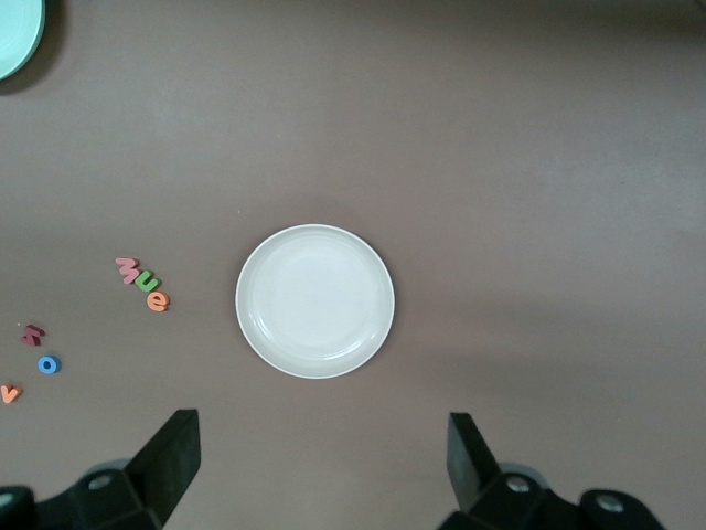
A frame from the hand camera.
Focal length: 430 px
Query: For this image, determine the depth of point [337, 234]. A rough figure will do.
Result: around 53 cm
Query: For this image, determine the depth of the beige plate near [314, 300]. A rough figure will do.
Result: around 55 cm
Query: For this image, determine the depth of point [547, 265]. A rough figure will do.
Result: around 54 cm
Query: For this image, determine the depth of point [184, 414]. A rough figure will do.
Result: around 14 cm
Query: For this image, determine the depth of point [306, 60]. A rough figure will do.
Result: around 51 cm
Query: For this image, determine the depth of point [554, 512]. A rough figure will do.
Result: around 10 cm
